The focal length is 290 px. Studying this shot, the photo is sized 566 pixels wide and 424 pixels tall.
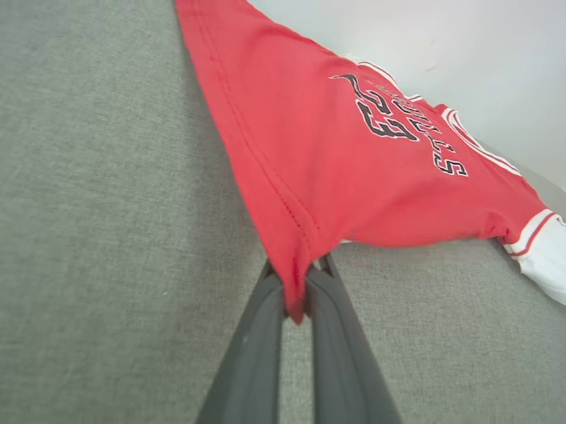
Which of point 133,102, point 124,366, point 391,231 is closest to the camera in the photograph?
point 124,366

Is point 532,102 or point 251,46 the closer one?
point 251,46

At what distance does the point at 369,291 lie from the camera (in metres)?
0.158

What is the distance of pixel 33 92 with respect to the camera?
130mm

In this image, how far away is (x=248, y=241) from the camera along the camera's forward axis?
13.9 centimetres

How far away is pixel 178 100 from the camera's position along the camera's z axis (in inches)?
6.36

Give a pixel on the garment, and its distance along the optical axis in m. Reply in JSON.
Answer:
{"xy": [329, 164], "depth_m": 0.168}

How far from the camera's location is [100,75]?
0.149 m

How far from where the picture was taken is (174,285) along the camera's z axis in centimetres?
11.8

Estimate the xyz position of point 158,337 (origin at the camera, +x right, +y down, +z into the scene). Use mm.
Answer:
(-46, 47, 109)

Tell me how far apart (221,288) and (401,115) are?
0.230 meters

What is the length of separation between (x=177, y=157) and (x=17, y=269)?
0.248ft

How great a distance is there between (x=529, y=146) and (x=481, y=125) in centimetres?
16.1

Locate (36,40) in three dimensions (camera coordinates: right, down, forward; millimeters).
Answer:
(-128, -89, 144)

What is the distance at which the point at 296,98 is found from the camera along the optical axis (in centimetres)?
18.5

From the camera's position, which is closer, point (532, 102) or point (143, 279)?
point (143, 279)

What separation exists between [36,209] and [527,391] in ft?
0.968

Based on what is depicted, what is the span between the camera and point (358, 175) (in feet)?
0.565
